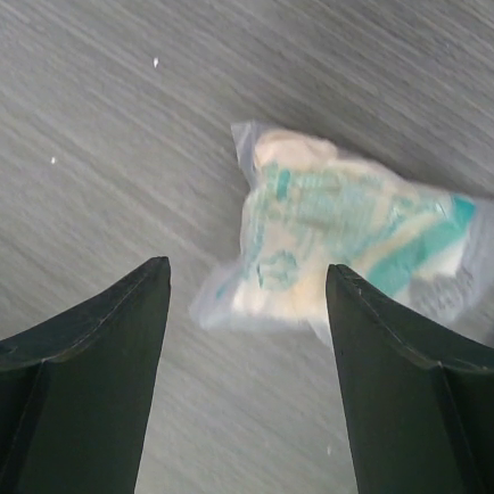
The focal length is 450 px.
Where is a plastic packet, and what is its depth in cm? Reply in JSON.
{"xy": [324, 206], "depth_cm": 17.8}
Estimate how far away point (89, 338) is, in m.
0.083
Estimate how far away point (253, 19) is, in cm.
18.7
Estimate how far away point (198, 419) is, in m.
0.239
